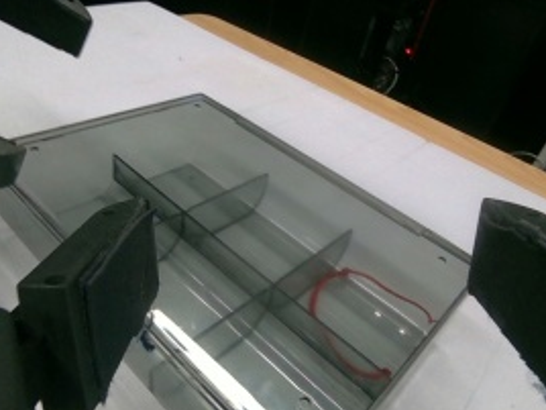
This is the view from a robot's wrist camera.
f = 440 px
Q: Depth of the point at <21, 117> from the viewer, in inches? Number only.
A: 11.8
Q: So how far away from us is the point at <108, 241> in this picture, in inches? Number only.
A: 3.0
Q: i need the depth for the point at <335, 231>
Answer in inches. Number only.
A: 9.1
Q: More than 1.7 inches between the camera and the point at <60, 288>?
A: Yes
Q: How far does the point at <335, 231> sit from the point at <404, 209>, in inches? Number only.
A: 3.3
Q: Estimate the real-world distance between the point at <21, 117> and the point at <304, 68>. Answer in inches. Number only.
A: 12.7
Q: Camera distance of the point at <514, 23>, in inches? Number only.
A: 55.6
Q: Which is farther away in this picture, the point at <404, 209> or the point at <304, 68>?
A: point at <304, 68>
